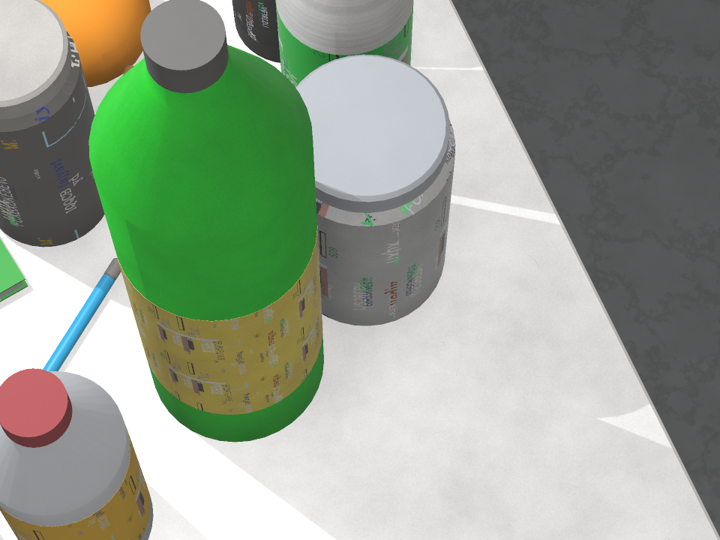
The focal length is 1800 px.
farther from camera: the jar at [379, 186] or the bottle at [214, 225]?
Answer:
The jar
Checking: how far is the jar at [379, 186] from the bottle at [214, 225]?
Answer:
13.4 cm
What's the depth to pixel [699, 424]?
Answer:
187.6 cm
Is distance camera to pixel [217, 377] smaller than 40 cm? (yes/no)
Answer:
No
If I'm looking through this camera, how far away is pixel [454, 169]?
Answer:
96.5 cm
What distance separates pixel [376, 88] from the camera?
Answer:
82.2 cm
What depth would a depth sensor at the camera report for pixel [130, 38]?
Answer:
94.5 cm
